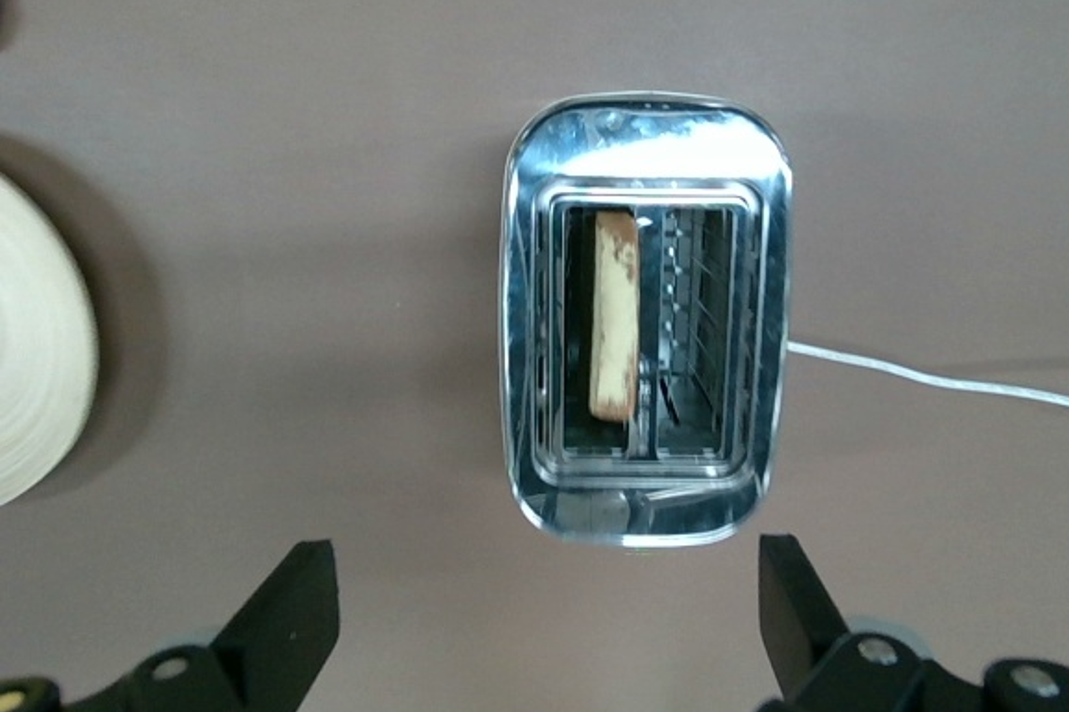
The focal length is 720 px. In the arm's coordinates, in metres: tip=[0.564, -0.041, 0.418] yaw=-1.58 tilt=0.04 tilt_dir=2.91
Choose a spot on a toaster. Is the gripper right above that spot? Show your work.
Toaster: pixel (644, 343)
Where the gripper would land: (581, 286)
Error right in the image ≈ 0.037 m
Error up in the image ≈ -0.006 m
Image right, in the arm's axes = (cos(yaw), sin(yaw)) = (cos(-1.58), sin(-1.58)) = (-0.009, -1.000)
Image up, in the arm's axes = (-sin(yaw), cos(yaw)) = (1.000, -0.009)
Move = error right × image right + error up × image up = 0.037 × (-0.009, -1.000) + (-0.006) × (1.000, -0.009) = (-0.006, -0.037) m
New position = tip + move = (0.564, -0.041) + (-0.006, -0.037) = (0.558, -0.078) m
Distance to move = √((-0.006)² + (-0.037)²) = 0.037 m
Lined up (within 0.02 m)? 0.037 ≥ 0.02, so no
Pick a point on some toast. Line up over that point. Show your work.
Toast: pixel (618, 317)
Where the gripper would land: (581, 286)
Error right in the image ≈ 0.023 m
Error up in the image ≈ 0.014 m (measured parallel to the ground, though from here the point appears below the landing spot)
Image right, in the arm's axes = (cos(yaw), sin(yaw)) = (cos(-1.58), sin(-1.58)) = (-0.009, -1.000)
Image up, in the arm's axes = (-sin(yaw), cos(yaw)) = (1.000, -0.009)
Move = error right × image right + error up × image up = 0.023 × (-0.009, -1.000) + 0.014 × (1.000, -0.009) = (0.014, -0.023) m
New position = tip + move = (0.564, -0.041) + (0.014, -0.023) = (0.578, -0.064) m
Distance to move = √(0.014² + (-0.023)²) = 0.027 m
Lined up before the move (within 0.02 m)? 0.027 ≥ 0.02, so no
